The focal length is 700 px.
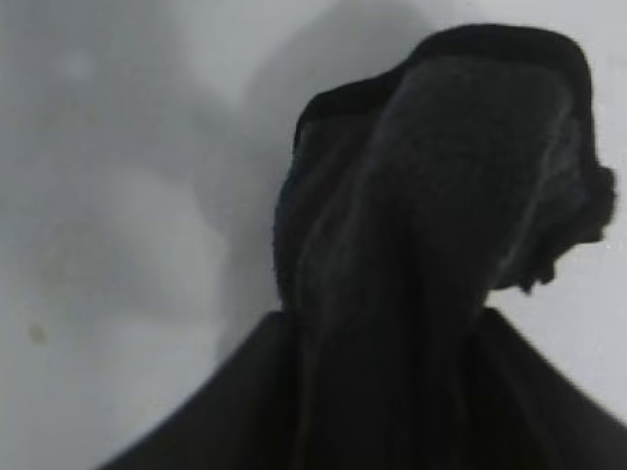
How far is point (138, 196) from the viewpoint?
0.228 meters

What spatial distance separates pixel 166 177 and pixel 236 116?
30 millimetres

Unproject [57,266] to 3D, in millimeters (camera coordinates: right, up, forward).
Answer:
(-82, -10, 237)

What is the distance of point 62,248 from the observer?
23.6 centimetres

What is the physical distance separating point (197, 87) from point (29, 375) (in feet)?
0.361

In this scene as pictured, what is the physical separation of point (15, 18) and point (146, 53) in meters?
0.044

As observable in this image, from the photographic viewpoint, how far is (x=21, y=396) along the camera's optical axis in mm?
247

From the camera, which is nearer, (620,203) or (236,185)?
(620,203)

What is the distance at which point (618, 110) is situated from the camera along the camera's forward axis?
0.634 ft

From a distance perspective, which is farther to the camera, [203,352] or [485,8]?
[203,352]

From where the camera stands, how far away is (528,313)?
206 millimetres

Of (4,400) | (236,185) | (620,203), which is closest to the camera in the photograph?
(620,203)

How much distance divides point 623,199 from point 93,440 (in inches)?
6.37

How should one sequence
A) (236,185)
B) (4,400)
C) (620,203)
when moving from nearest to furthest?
(620,203)
(236,185)
(4,400)

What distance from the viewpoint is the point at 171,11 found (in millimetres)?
217

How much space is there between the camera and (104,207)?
0.757ft

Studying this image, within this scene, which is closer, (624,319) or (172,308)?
(624,319)

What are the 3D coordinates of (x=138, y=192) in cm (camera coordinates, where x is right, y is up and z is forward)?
(-5.5, 1.4, 22.8)

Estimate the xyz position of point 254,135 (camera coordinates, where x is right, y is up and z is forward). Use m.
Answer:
(-0.018, 0.031, 0.217)

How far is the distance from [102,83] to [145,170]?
0.099 feet

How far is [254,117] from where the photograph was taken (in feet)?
0.709

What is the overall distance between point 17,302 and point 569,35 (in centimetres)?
19.2

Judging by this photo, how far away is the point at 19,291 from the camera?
241 mm
